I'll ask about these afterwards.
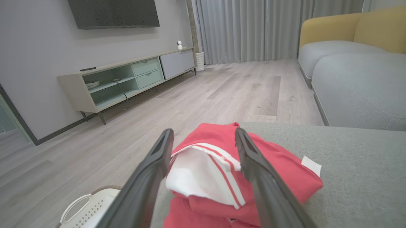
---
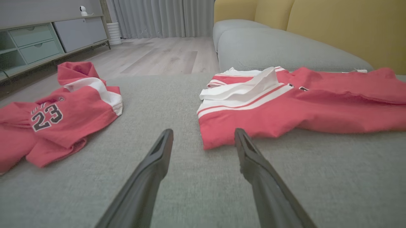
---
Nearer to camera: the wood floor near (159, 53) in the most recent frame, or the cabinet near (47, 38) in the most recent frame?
The cabinet
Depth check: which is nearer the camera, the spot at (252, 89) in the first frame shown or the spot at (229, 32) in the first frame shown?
The spot at (252, 89) in the first frame shown
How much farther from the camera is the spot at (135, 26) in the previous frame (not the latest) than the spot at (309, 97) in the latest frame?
5.6 feet
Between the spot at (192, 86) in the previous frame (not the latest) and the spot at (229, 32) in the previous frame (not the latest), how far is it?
About 6.3 feet
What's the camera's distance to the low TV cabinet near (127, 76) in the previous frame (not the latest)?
About 5.7 feet
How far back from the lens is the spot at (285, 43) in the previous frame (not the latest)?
About 9.7 feet
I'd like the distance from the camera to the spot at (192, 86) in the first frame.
About 7.2 feet
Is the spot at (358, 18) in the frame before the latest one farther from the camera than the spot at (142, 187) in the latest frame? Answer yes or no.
Yes
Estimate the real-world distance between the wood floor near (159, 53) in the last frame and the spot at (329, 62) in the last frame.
About 6.7 feet
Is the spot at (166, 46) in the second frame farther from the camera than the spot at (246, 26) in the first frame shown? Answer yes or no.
No
